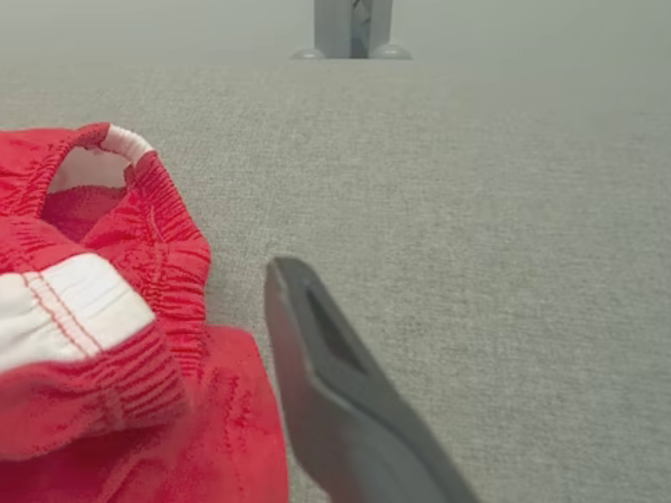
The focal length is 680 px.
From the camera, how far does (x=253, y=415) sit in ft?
0.585

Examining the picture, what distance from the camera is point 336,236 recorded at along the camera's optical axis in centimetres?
25.9

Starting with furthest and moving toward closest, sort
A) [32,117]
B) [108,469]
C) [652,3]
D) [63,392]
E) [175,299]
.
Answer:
[652,3]
[32,117]
[175,299]
[108,469]
[63,392]

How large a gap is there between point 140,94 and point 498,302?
0.703 ft

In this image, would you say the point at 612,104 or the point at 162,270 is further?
the point at 612,104

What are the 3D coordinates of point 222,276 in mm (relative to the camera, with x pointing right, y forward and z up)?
(-39, 239, -9)

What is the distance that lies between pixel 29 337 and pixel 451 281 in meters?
0.155

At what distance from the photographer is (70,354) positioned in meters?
0.116

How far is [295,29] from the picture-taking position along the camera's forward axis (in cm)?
66.7

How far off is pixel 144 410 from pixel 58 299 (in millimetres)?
27

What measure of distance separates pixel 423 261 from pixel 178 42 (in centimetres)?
50.9

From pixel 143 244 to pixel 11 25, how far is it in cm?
57.5

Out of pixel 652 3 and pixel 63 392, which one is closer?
pixel 63 392

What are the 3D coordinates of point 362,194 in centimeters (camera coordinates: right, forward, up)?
(0.9, 28.1, 2.2)

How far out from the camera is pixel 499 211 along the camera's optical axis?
274 millimetres

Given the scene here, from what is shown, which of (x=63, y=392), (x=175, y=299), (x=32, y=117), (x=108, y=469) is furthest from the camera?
(x=32, y=117)

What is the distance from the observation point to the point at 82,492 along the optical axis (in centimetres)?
13.4

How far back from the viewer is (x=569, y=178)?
29.2cm

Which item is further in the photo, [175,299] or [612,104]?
[612,104]

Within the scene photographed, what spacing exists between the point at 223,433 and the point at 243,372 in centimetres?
2.1

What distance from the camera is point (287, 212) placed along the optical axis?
0.883 feet

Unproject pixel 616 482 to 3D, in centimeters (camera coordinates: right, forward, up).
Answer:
(6.4, 19.3, -5.5)

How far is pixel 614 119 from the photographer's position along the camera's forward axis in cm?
33.3
